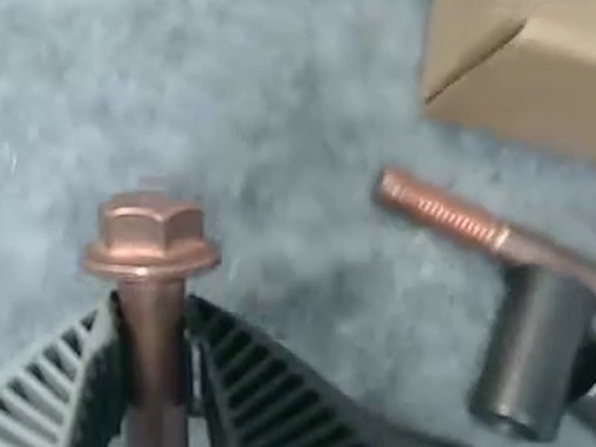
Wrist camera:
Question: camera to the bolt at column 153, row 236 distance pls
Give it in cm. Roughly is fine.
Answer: ~11 centimeters

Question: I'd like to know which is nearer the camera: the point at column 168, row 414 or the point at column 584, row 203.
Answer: The point at column 168, row 414

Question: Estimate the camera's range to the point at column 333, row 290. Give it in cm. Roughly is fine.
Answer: ~16 centimeters

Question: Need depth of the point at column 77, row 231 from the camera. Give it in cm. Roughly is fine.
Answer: ~14 centimeters

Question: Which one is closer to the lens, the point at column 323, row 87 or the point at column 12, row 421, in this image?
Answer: The point at column 12, row 421

